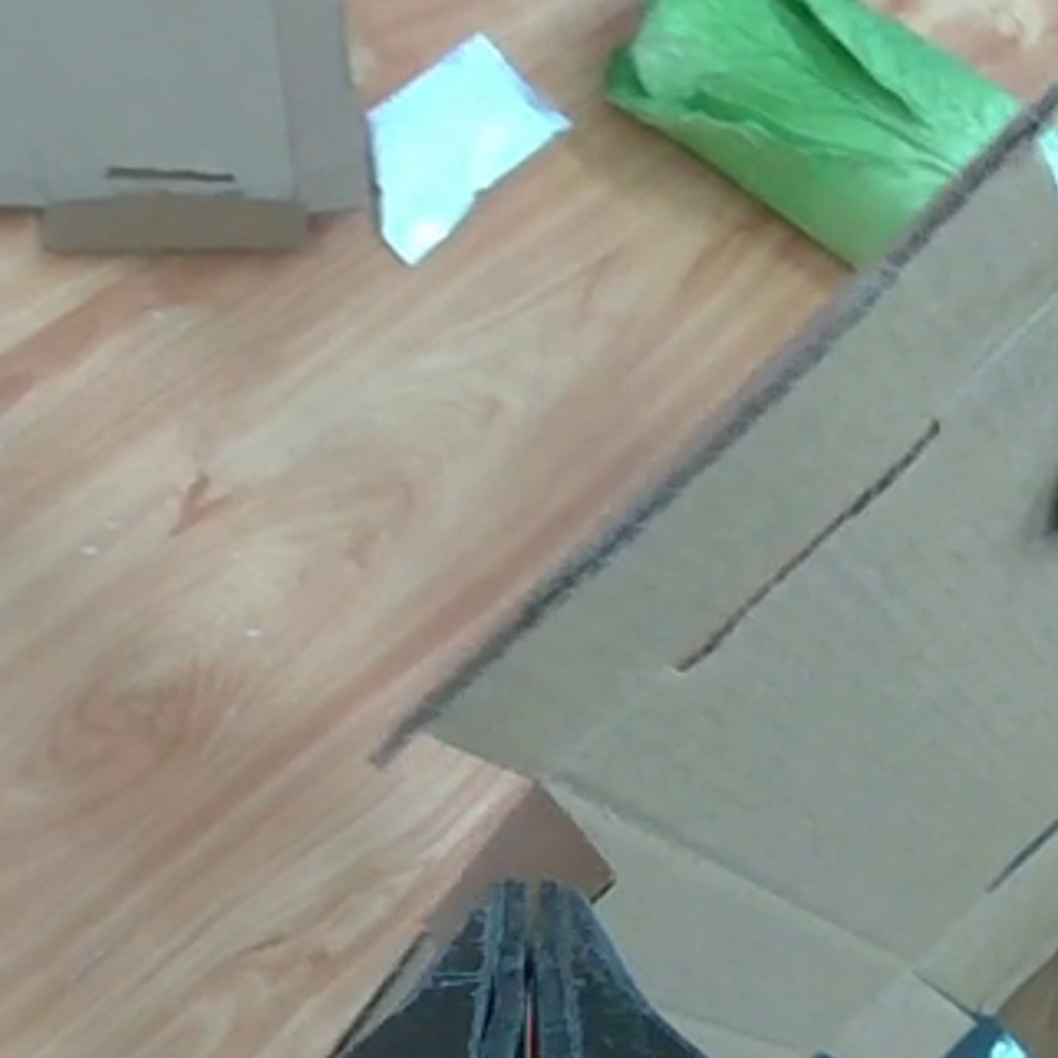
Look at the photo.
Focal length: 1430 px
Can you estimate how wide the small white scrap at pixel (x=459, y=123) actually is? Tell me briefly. Maybe 4.5 centimeters.
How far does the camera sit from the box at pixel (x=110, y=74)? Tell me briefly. The box at pixel (x=110, y=74) sits about 45.3 centimeters away.
